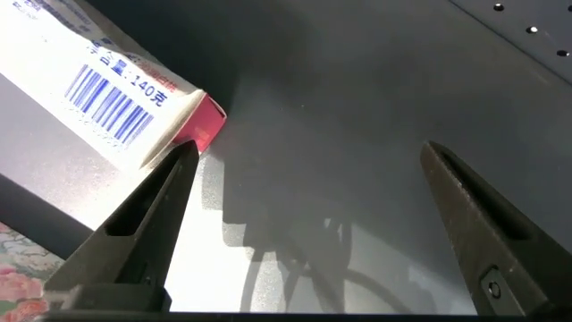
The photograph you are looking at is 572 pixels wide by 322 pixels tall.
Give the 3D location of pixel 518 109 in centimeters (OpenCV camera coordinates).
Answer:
(15.5, -3.4, 19.3)

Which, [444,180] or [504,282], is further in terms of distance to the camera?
[444,180]

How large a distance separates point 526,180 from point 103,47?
0.257m

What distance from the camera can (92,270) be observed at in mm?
65

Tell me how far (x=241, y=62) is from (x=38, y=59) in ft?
0.312

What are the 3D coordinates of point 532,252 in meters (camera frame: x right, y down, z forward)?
(0.059, 0.022, 0.069)

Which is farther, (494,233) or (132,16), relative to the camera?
(132,16)

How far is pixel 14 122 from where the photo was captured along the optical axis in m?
0.158

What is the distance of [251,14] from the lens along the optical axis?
175 mm

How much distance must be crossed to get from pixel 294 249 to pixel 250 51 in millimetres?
123

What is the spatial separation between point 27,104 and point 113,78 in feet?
0.286

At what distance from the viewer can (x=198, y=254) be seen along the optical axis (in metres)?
0.172

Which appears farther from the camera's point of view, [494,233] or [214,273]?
[214,273]

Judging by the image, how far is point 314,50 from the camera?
0.180m

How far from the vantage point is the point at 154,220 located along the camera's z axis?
82mm

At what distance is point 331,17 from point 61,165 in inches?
7.05

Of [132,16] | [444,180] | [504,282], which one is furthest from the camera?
[132,16]

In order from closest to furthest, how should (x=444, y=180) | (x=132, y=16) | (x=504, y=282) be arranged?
1. (x=504, y=282)
2. (x=444, y=180)
3. (x=132, y=16)

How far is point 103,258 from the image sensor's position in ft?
0.222

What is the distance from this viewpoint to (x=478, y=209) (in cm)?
8.3

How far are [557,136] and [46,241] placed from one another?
1.062 feet

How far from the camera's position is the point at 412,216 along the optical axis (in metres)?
0.187

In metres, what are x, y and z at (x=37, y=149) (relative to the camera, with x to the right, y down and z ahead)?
(-0.137, -0.006, 0.159)
